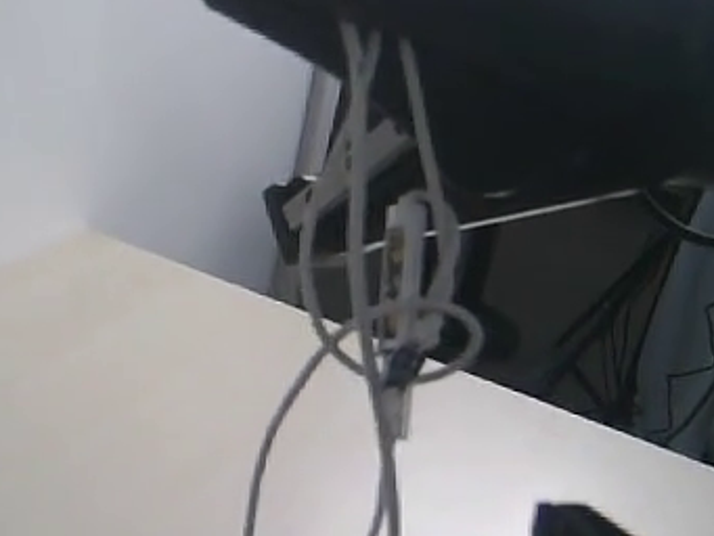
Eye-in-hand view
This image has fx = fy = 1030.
Tell me how far into the scene the surface at (151, 436) sits, measured from the camera. Measure in m.
Answer: 0.780 meters.
Camera distance of the surface at (160, 520)? Measure in m.
Answer: 0.690 meters.
Work out which of the surface at (277, 164) and the surface at (625, 70) is closer to the camera.
Answer: The surface at (625, 70).
the surface at (687, 109) further than 0.37 meters from cam
Answer: No.
How far back from the lens is the surface at (220, 233)? Measure in m.
Answer: 1.447 meters.
If I drew a straight line from the surface at (176, 285) to the surface at (220, 233), how long would it be? Measure in m.
Answer: 0.414 meters.
What is the depth value of the surface at (176, 285)? Measure in m.
Answer: 1.038 meters.
How far from the surface at (625, 70) is the surface at (277, 164)? Measure in m.
Answer: 1.380 meters.
